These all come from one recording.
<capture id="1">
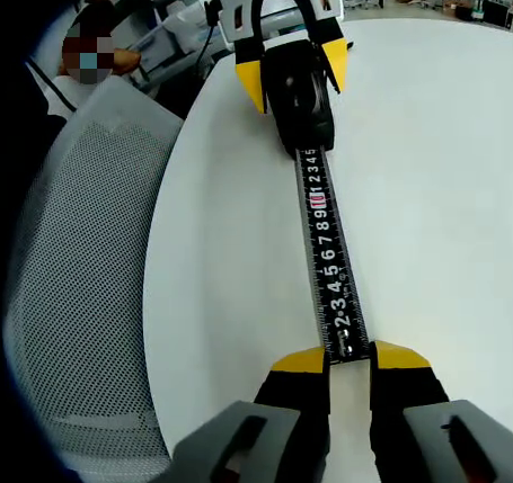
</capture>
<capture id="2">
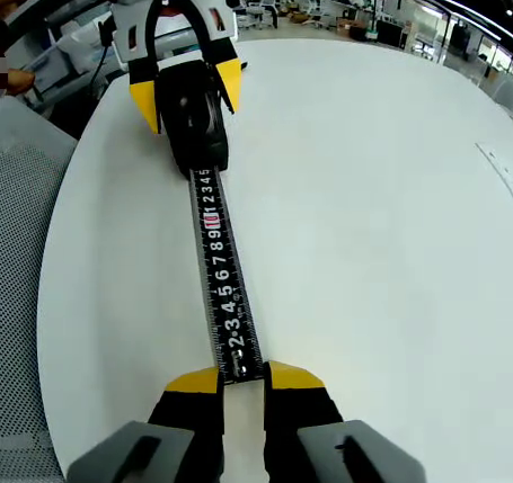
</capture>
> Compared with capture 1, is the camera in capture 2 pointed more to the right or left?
right
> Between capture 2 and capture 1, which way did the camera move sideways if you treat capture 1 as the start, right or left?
right
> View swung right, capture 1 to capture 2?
yes
